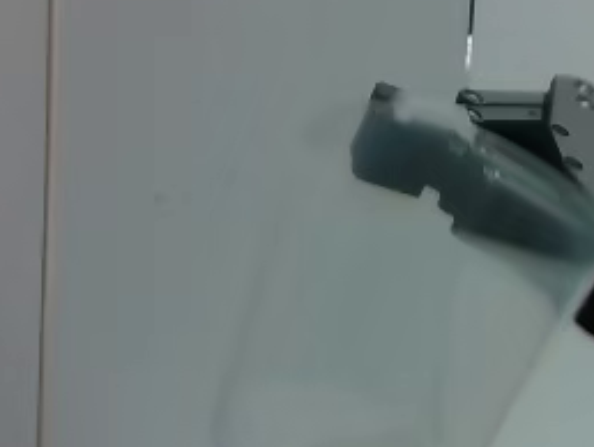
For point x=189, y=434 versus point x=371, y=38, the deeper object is point x=371, y=38.
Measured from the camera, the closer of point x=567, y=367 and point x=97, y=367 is point x=97, y=367.
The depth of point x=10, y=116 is 60.0 cm.
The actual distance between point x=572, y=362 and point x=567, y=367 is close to 0.4 cm.
